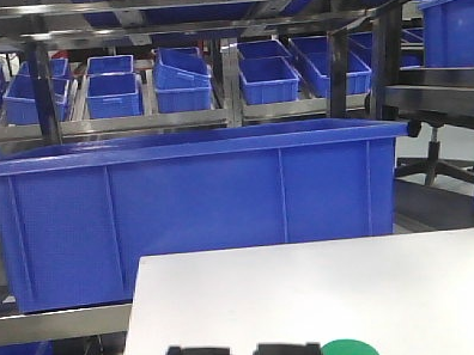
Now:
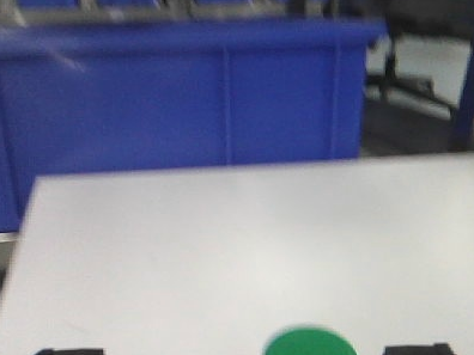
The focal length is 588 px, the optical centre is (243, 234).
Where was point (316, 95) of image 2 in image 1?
[353, 182]
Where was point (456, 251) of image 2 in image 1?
[470, 296]
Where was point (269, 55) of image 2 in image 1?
[313, 154]
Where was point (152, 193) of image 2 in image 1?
[226, 263]
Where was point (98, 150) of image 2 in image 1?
[183, 233]
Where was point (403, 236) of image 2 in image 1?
[427, 287]
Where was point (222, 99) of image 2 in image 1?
[277, 189]
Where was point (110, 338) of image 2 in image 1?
out of view
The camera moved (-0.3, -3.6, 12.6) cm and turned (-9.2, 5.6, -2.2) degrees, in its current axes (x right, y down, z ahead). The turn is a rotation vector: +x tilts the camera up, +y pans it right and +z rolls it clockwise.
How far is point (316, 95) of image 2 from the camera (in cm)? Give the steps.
Match in image 1: (353, 182)
Lens distortion: small
Without the rotation = (353, 182) rotated by (9.2, -5.6, 2.2) degrees = (300, 89)
Parallax in x = 300 − 316 = -16 px
Pixels from centre = 300 − 243 = 57 px
Depth = (focal length × move right − pixels from centre × move ahead) ÷ parallax = (588 × (-0.3) − 57 × 12.6) ÷ (-16) = (-176.4 − 718.2) ÷ (-16) = -894.6 ÷ (-16) = 55.9 cm
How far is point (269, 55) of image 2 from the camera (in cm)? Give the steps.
Match in image 1: (313, 154)
Lens distortion: small
Without the rotation = (313, 154) rotated by (9.2, -5.6, 2.2) degrees = (261, 57)
Parallax in x = 261 − 269 = -8 px, too small to triangulate
Depth ≈ 52.3 cm
